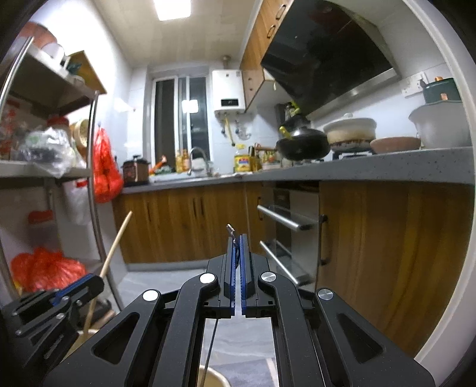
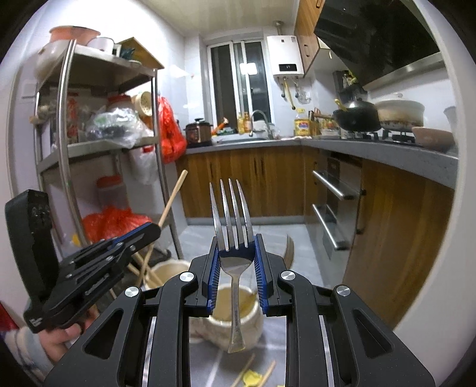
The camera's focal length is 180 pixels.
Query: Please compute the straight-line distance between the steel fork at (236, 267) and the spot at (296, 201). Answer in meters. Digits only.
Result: 1.59
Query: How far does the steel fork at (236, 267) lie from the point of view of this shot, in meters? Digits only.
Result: 0.12
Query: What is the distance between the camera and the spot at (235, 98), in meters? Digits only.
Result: 2.05
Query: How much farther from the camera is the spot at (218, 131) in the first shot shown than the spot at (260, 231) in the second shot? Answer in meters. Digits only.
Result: 0.36
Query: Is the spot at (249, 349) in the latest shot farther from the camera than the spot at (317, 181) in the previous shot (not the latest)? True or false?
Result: false
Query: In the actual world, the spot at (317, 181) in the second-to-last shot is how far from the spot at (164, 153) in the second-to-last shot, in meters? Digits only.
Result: 1.95
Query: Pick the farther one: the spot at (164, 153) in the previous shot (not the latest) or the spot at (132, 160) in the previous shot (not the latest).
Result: spot at (164, 153) in the previous shot (not the latest)
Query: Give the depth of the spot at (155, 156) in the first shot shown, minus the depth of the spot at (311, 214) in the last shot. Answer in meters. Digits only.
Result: 0.72
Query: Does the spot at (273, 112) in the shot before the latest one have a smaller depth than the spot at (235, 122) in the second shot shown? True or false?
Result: true
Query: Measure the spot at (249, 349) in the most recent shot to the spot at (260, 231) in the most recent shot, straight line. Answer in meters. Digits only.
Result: 1.44
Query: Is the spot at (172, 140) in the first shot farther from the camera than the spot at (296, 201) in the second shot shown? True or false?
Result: true
